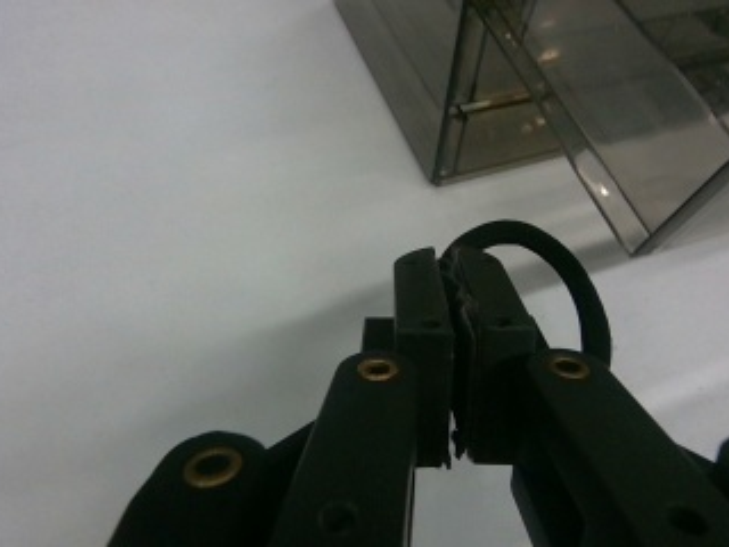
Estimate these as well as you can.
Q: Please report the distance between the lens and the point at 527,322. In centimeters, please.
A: 7.9 cm
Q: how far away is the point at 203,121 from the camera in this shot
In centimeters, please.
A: 20.8 cm
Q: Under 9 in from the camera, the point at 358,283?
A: yep
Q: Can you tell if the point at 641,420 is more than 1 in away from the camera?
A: yep
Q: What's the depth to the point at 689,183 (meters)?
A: 0.082 m
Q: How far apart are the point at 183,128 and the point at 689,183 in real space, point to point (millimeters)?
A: 185 mm
